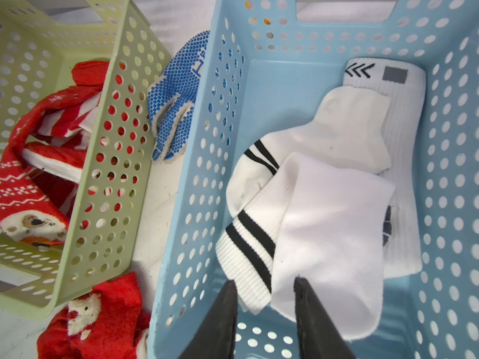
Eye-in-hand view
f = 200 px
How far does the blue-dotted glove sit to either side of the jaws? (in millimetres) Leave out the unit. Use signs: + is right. -116
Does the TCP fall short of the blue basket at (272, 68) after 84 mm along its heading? Yes
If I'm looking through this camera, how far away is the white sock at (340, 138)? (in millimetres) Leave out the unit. 197
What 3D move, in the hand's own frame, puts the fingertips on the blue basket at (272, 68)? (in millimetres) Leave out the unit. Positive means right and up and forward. 8, 87, 206
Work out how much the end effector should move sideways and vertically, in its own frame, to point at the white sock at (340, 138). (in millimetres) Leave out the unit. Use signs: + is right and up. 73, 30
